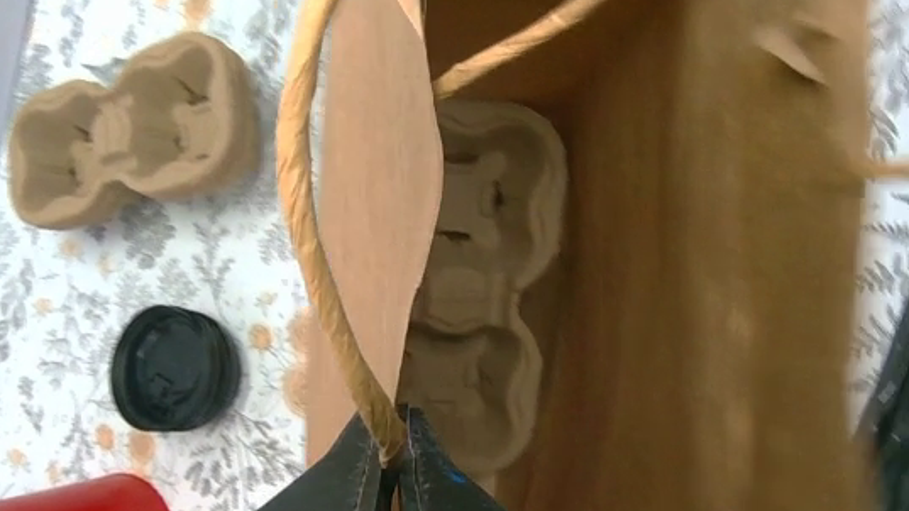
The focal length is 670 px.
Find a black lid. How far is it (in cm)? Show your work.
Location: (173, 359)
Endpoints: (112, 368), (239, 368)
Size in pixels = 239 - 112 = 127 px
Actual size ≈ 9.8 cm
Depth = focal length · actual size / size in pixels = 670 · 9.8 / 127 = 51.7 cm
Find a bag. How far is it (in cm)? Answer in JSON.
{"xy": [708, 230], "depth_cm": 23.1}
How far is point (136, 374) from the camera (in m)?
0.499
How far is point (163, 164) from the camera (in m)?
0.490
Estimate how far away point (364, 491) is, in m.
0.093
